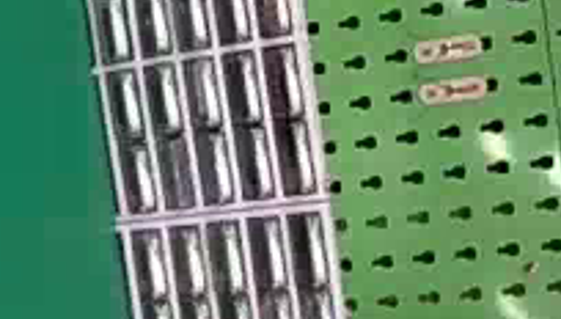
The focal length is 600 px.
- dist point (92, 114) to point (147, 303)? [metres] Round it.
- 0.21 metres
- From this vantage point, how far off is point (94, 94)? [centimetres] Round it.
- 61 centimetres
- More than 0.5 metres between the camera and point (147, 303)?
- yes
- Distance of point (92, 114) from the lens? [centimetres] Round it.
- 60 centimetres
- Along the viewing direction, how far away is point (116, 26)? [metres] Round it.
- 0.60 metres
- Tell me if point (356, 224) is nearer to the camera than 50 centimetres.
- no
